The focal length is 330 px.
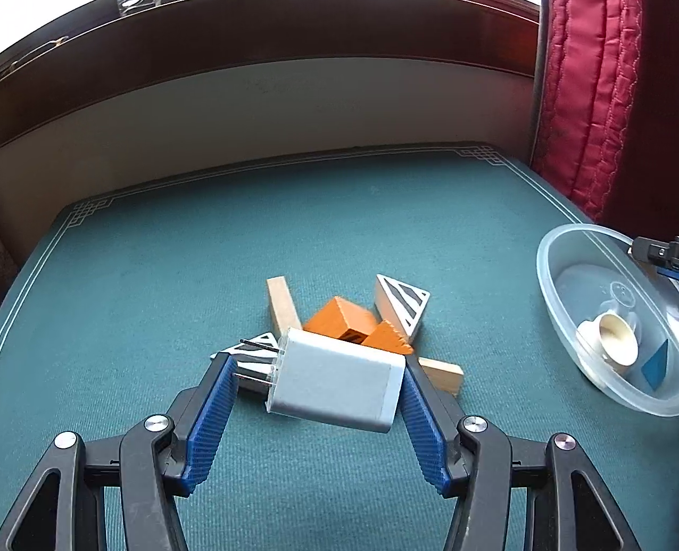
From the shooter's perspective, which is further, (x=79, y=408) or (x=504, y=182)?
(x=504, y=182)

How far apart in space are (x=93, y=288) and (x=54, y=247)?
0.157 m

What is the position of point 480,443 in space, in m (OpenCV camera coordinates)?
(0.036, 0.042, 0.070)

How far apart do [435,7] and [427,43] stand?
63 millimetres

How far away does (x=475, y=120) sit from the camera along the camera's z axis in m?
0.500

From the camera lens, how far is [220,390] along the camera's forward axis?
0.095 m

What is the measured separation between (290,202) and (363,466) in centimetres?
29.1

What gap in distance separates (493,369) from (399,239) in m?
0.158

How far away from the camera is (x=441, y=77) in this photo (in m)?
0.434

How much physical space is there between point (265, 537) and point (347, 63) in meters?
0.517

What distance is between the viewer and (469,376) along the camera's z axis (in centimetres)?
20.6

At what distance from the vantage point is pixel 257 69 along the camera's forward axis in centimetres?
37.4

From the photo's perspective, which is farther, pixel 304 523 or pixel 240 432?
pixel 240 432

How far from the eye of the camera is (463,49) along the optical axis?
399mm

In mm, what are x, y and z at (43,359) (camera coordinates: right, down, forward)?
(-265, 78, 198)

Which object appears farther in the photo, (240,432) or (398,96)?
(398,96)

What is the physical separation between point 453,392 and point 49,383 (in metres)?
0.312

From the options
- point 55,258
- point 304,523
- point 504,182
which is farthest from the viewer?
point 504,182

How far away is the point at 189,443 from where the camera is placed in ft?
0.224

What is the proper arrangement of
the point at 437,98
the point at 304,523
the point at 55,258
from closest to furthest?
the point at 304,523, the point at 55,258, the point at 437,98

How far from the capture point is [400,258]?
0.975ft

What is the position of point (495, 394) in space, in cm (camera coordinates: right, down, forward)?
(10.7, 8.0, 19.4)

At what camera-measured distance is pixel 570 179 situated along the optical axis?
38.4 centimetres
